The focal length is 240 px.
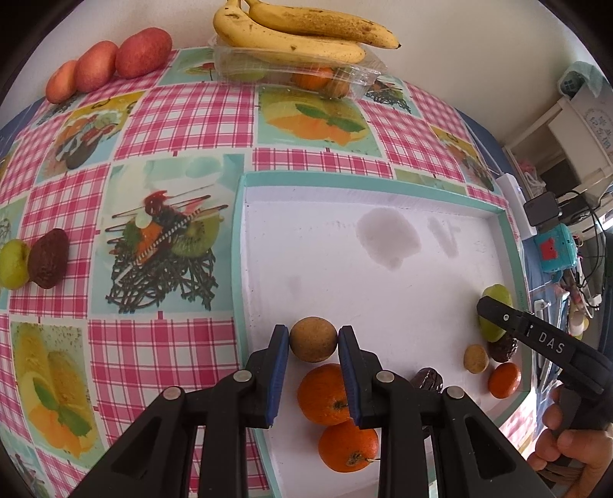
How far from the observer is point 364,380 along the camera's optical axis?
0.078m

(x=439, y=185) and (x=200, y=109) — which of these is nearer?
(x=200, y=109)

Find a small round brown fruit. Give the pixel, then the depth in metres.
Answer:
(312, 344), 0.117 metres

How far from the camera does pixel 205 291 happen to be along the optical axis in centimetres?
13.4

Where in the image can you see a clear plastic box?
(290,72)

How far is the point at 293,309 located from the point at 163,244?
96mm

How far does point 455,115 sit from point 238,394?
52.0 cm

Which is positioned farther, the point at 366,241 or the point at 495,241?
the point at 495,241

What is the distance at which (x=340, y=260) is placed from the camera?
0.526ft

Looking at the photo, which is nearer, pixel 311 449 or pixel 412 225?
pixel 311 449

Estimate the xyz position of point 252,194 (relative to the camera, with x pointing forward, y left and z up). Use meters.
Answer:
(0.144, 0.038, 0.049)

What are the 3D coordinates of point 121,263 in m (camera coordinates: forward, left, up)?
(0.120, 0.127, 0.004)

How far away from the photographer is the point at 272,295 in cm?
14.2

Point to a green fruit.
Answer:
(13,264)

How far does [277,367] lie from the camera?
86 mm

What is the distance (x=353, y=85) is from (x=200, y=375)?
30.1 centimetres

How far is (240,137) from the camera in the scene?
16.3cm

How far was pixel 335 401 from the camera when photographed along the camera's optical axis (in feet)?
0.351

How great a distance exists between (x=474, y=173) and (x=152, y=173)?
0.375 metres

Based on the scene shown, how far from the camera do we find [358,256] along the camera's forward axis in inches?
6.51
